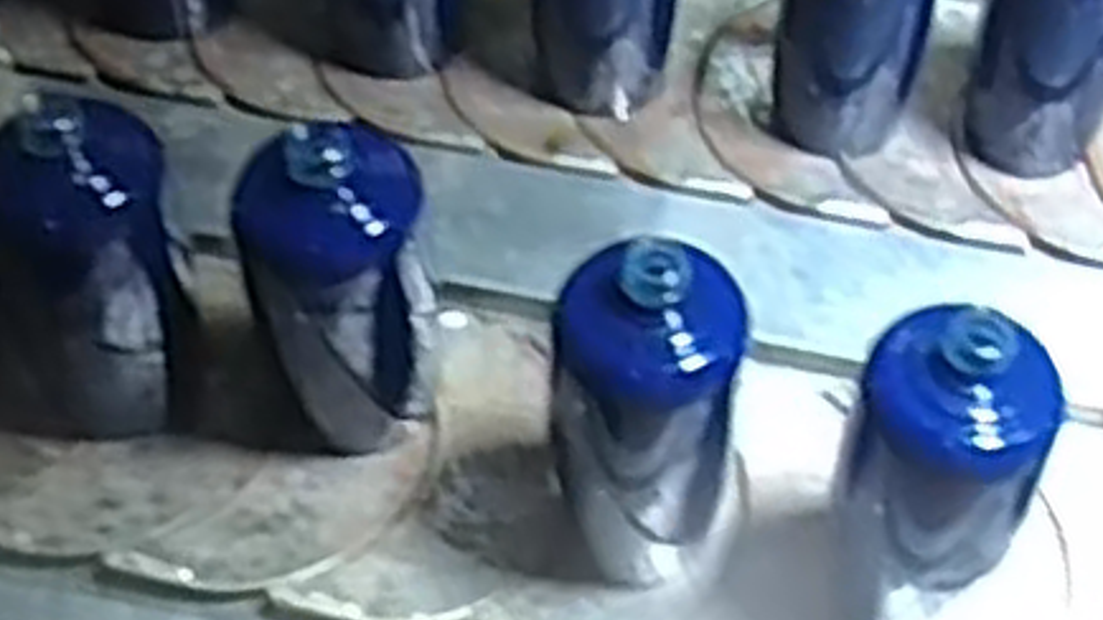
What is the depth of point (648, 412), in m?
0.686
